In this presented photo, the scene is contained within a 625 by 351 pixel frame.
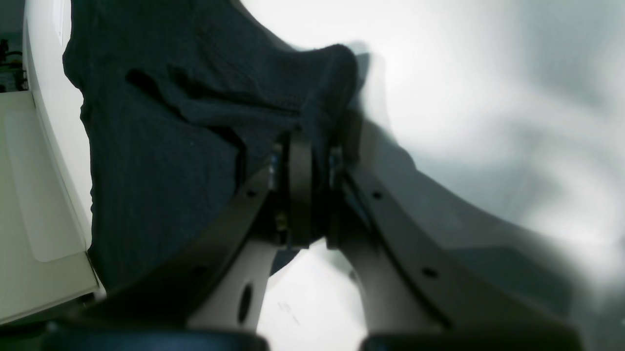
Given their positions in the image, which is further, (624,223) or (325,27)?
(325,27)

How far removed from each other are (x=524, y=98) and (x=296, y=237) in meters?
0.085

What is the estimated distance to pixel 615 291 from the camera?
75 mm

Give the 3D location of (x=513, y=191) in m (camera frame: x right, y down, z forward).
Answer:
(0.065, 0.005, 0.086)

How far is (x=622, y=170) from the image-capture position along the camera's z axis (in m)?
0.070

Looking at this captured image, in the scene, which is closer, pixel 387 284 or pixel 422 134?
pixel 387 284

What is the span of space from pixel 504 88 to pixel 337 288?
0.363ft

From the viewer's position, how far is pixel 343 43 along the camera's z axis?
115 millimetres

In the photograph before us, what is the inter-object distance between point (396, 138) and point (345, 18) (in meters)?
0.055

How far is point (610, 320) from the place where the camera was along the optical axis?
77 mm

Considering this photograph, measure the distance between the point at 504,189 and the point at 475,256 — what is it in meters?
0.027

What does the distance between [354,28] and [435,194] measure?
0.075 meters

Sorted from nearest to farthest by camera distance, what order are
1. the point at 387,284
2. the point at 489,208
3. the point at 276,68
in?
1. the point at 387,284
2. the point at 489,208
3. the point at 276,68

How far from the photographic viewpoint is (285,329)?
169 millimetres

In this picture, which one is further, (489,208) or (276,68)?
(276,68)

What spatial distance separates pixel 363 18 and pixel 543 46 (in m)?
0.062

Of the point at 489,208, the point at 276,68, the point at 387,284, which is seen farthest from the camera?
the point at 276,68

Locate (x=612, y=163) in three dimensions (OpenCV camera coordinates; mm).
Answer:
(81, -3, 71)

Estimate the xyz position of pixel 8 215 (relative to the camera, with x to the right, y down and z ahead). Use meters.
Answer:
(-0.727, 0.094, 0.624)

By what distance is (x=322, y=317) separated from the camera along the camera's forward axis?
5.78 inches

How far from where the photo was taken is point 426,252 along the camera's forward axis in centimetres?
6.3

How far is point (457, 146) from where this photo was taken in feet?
0.310

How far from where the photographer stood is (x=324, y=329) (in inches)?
5.79
